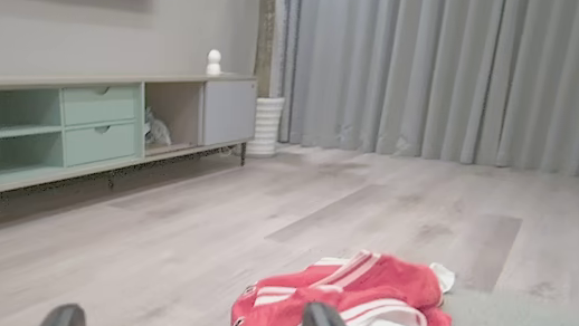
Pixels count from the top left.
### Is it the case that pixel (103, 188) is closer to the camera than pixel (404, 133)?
Yep

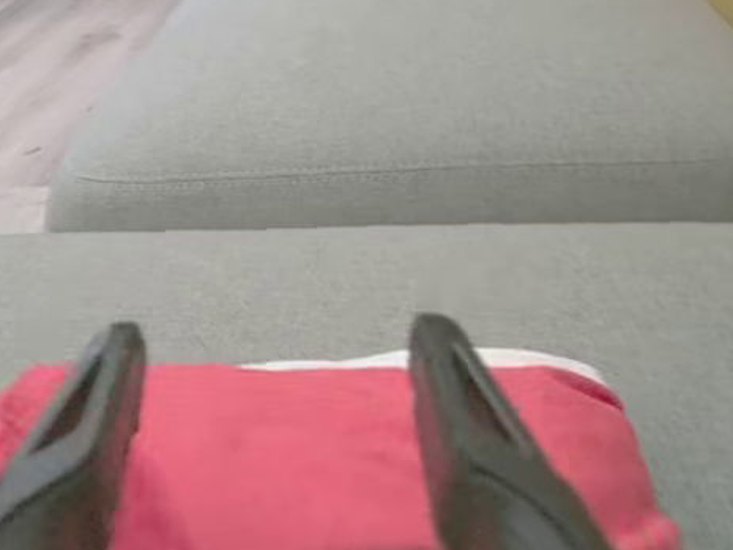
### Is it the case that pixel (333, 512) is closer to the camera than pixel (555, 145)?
Yep

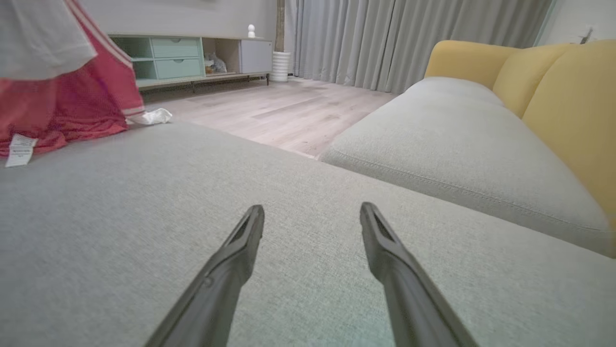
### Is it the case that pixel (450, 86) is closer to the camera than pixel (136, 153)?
Nope

